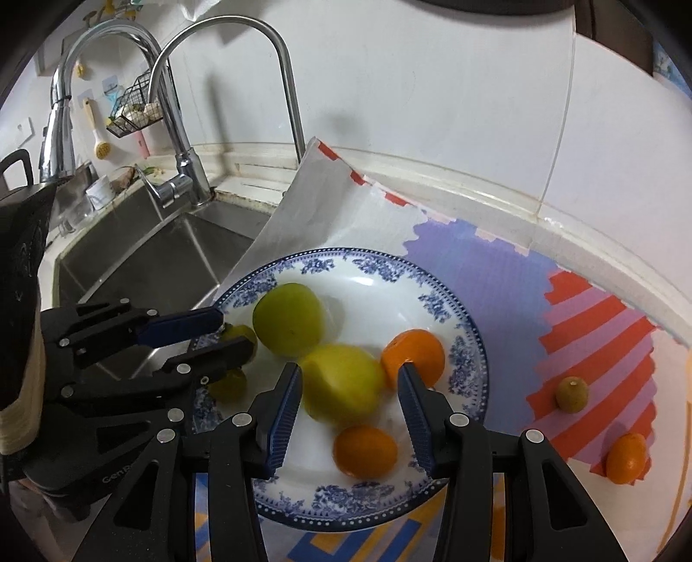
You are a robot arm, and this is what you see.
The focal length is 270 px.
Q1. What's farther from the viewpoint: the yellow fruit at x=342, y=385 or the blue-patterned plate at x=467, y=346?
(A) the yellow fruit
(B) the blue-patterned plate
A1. B

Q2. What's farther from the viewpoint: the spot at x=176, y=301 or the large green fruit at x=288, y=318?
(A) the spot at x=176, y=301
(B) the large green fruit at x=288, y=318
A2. A

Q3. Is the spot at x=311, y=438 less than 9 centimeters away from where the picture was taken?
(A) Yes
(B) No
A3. B

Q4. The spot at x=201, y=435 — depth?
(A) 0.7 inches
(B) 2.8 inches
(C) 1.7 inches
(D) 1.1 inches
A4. B

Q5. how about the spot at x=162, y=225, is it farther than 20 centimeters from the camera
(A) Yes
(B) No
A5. A

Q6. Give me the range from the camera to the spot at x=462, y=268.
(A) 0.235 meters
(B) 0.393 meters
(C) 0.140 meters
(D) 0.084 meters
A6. A

